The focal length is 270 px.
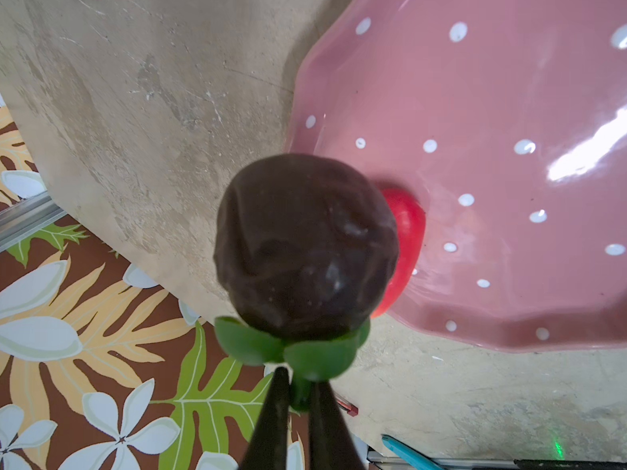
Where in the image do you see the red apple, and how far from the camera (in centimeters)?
[409,239], 14.3 centimeters

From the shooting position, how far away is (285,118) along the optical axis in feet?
0.554

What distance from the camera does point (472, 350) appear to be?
221 millimetres

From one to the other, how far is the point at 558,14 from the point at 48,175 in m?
0.571

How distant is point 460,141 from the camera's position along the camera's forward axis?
0.418 ft

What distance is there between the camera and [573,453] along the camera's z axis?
243 mm

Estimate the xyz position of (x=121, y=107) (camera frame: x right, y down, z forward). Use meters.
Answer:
(-0.171, -0.106, 0.228)

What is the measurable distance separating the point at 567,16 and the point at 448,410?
1.016ft

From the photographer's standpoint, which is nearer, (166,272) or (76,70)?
(76,70)

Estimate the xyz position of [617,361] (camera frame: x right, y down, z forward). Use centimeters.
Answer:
(18.3, 7.2, 17.4)

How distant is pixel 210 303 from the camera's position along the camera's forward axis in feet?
1.316

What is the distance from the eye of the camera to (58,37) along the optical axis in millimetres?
211

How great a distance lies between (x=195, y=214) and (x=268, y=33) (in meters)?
0.186

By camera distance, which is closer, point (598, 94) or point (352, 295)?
point (352, 295)

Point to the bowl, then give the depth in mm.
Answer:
(540, 98), 108 mm

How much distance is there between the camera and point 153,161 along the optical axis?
254mm

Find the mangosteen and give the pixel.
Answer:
(304,244)

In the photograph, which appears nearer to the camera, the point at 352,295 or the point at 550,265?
the point at 352,295

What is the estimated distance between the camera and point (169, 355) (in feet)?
1.461

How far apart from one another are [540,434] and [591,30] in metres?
0.292
